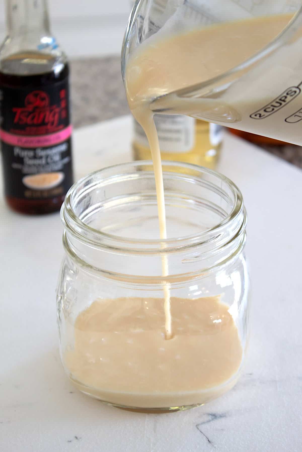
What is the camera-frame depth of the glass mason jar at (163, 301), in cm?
41.4
